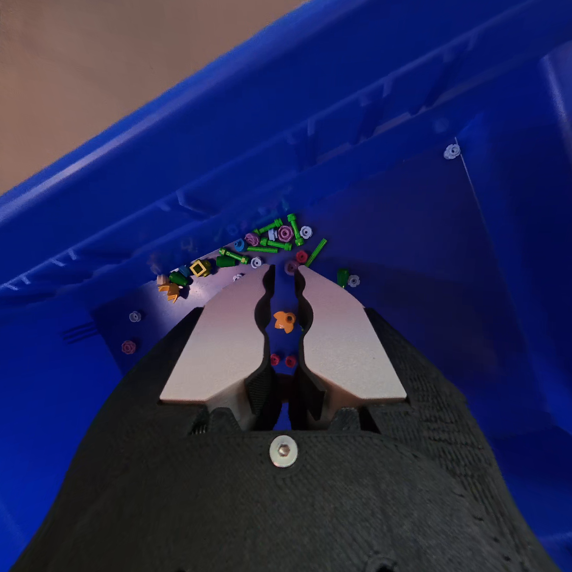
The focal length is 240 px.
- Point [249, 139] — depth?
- 6.9 centimeters
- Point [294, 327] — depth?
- 15.9 centimeters
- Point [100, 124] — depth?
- 15.7 centimeters
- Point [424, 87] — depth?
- 7.5 centimeters
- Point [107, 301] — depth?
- 17.1 centimeters
